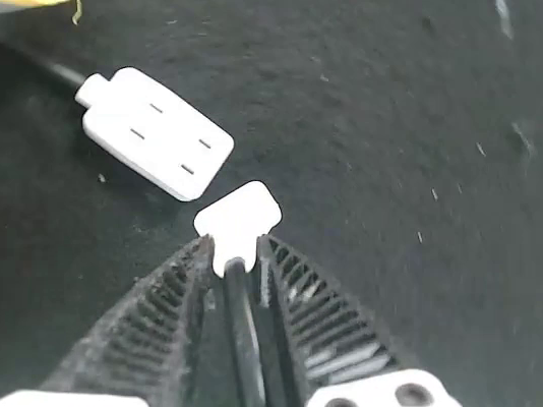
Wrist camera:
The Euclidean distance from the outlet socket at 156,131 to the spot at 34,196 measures 0.051 m.
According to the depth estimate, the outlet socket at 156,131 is 0.167 m from the camera.
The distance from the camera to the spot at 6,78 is 0.166 m.
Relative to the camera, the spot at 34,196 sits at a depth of 0.170 m.
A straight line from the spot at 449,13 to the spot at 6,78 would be 0.211 m long.
